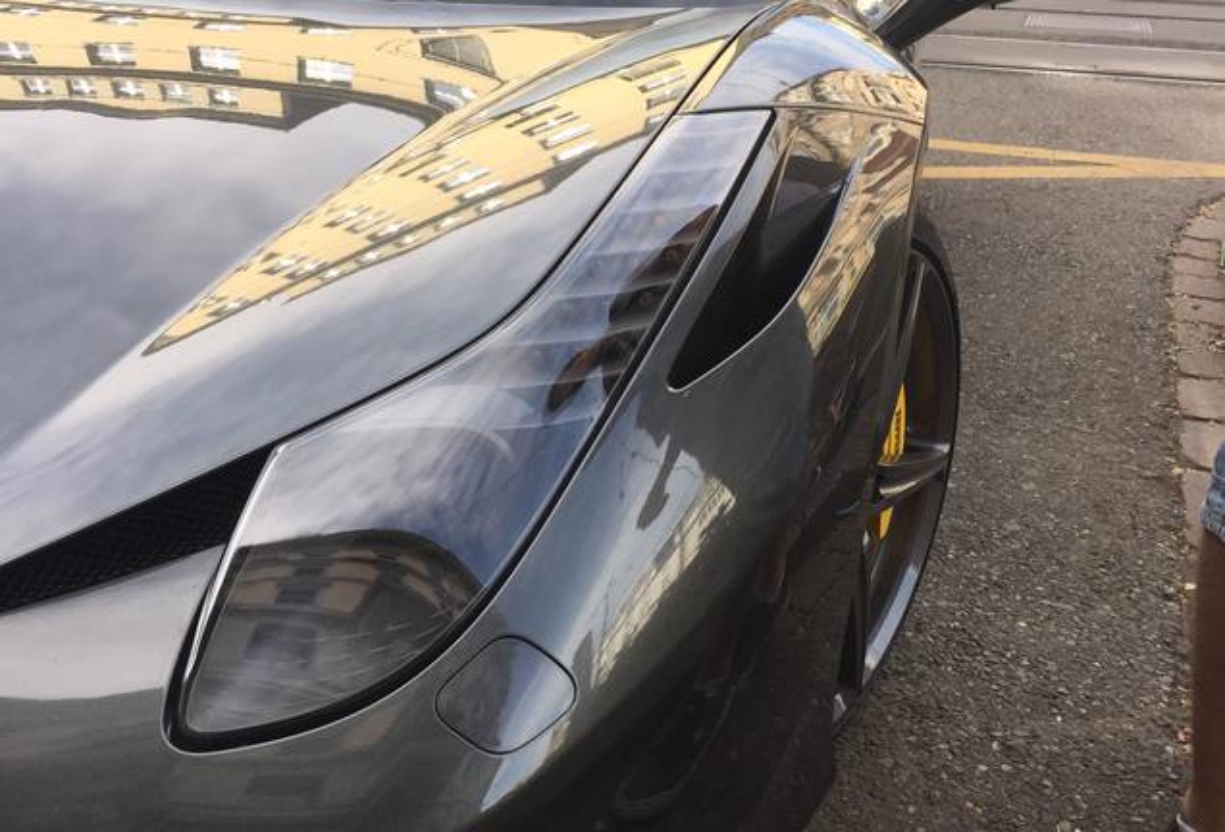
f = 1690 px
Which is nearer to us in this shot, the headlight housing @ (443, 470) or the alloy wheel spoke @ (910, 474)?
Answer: headlight housing
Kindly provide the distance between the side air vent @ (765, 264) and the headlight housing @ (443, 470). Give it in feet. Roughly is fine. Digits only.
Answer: 1
